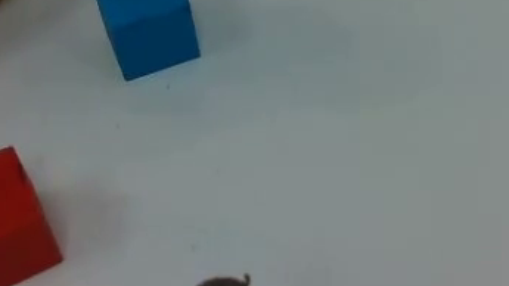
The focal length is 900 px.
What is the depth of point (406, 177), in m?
0.498
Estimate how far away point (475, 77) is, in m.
0.540
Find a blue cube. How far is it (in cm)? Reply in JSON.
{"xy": [143, 2], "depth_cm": 52.3}
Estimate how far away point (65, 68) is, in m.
0.559
